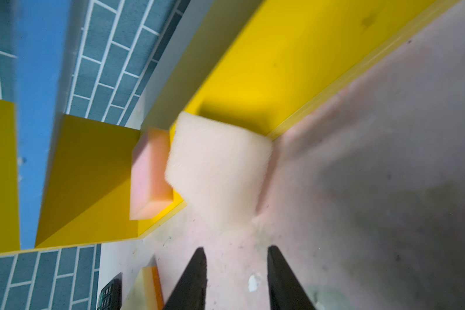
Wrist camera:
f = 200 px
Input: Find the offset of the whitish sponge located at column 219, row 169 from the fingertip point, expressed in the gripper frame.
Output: The whitish sponge located at column 219, row 169 is 0.009 m left, 0.004 m up and 0.063 m forward.
